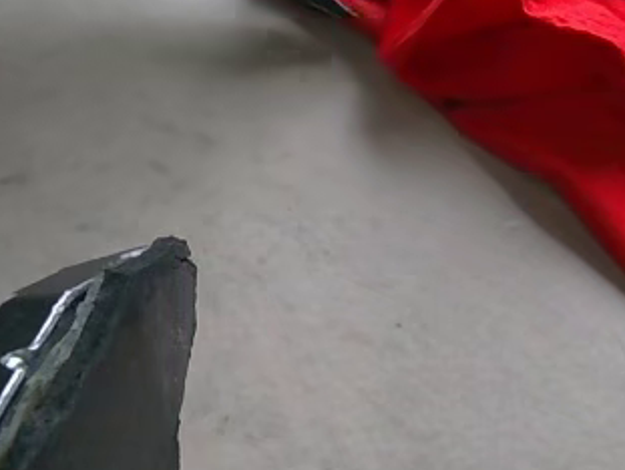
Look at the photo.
> distance camera the point at 545,183
Report lengths in centimetres. A rough figure will do. Return JSON.
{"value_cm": 25}
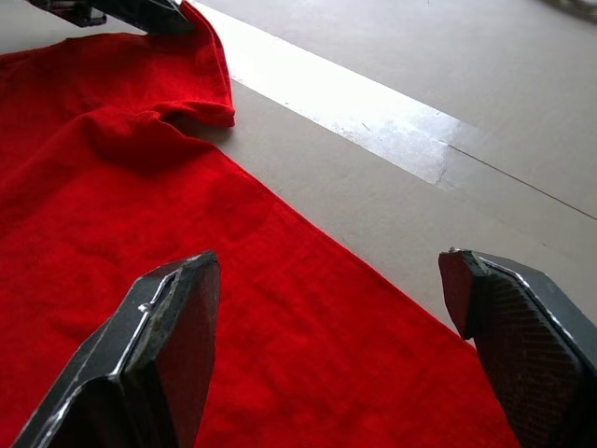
> distance camera the point at 336,148
Report lengths in centimetres. A rough figure will do. Return JSON.
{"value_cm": 21}
